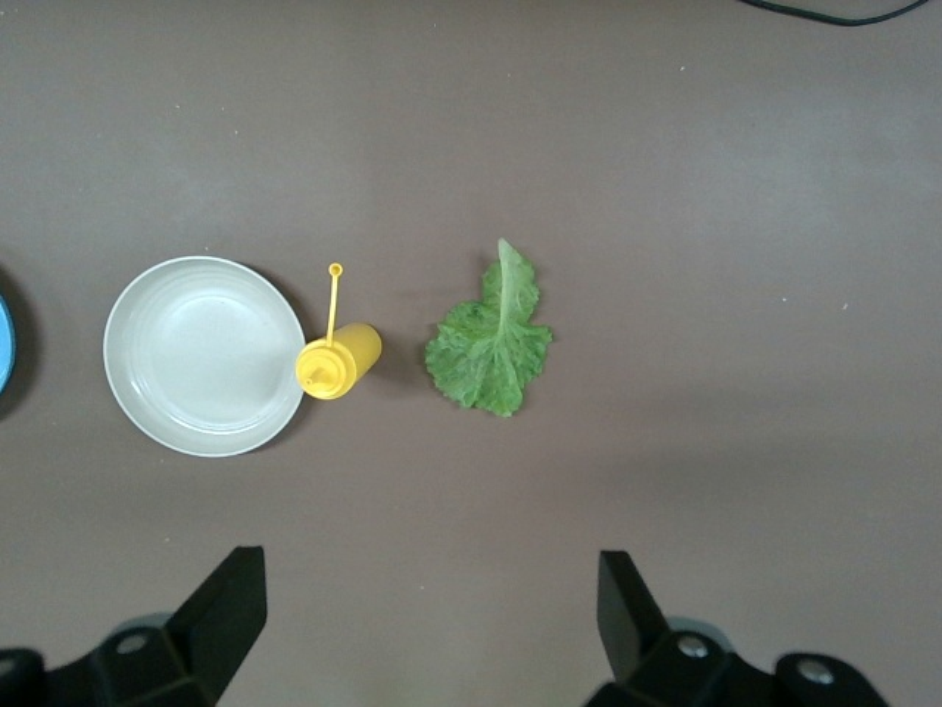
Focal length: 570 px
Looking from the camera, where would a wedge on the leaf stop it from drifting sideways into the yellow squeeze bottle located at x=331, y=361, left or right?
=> Left
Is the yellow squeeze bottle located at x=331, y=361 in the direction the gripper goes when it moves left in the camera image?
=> Yes
